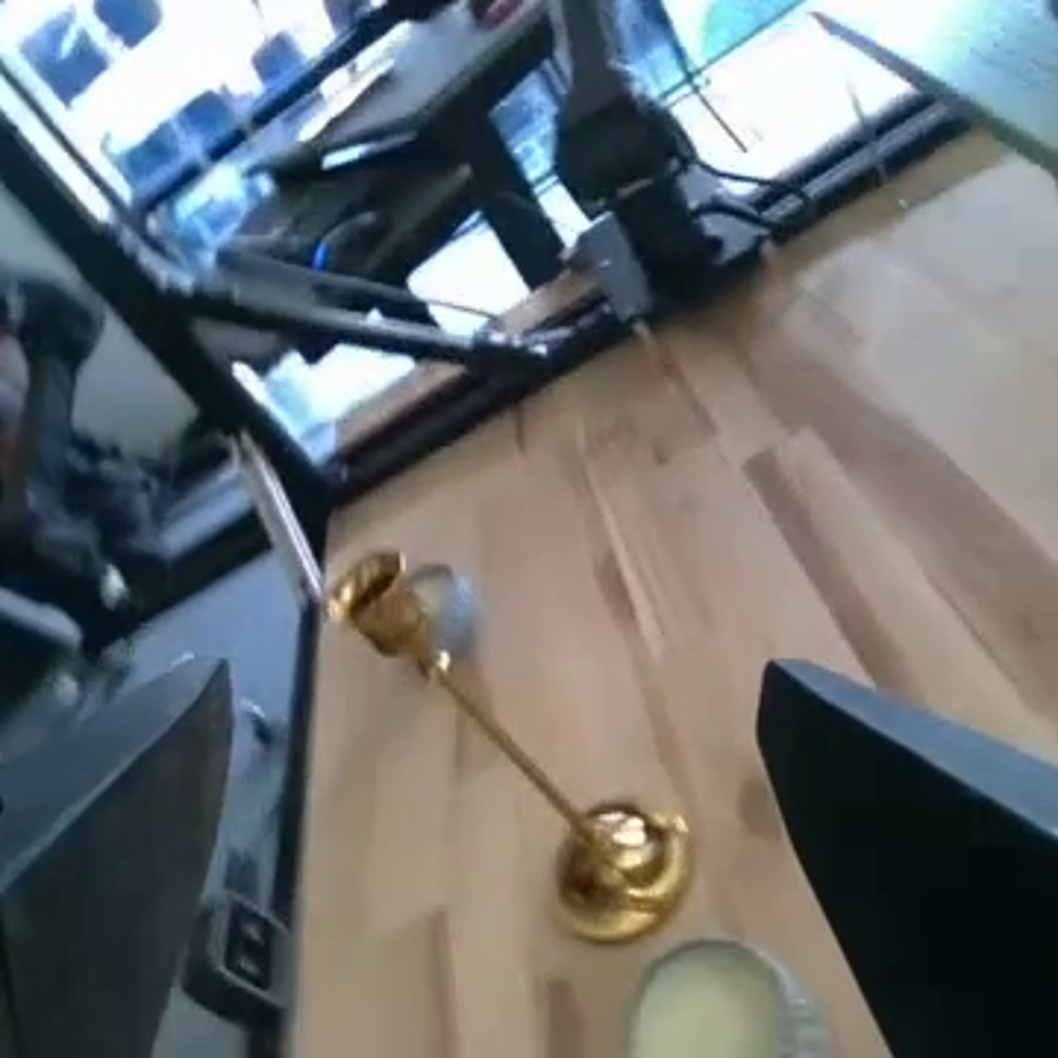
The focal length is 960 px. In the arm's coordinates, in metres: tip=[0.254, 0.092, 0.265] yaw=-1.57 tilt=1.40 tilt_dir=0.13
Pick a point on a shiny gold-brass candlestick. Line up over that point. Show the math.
Shiny gold-brass candlestick: pixel (624, 856)
Where the gripper would land: below the picture
Error right in the picture ~ -0.099 m
Error up in the picture ~ 0.188 m
Picture right, in the arm's axes = (cos(yaw), sin(yaw)) = (cos(-1.57), sin(-1.57)) = (0.001, -1.000)
Picture up, in the arm's axes = (-sin(yaw), cos(yaw)) = (1.000, 0.001)
Move = error right * picture right + error up * picture up = -0.099 * (0.001, -1.000) + 0.188 * (1.000, 0.001) = (0.188, 0.099) m
New position = tip + move = (0.254, 0.092) + (0.188, 0.099) = (0.442, 0.191) m
Length of the move = sqrt(0.188**2 + 0.099**2) = 0.212 m
Already lined up (within 0.02 m)? 0.212 >= 0.02, so no
